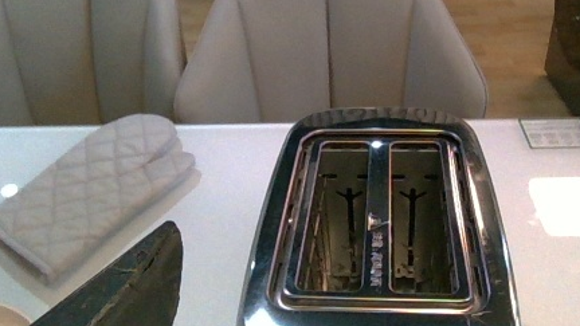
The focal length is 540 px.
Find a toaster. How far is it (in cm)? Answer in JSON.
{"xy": [379, 325], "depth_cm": 26.9}
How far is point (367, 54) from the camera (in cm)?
92.3
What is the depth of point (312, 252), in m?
0.324
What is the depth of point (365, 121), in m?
0.425
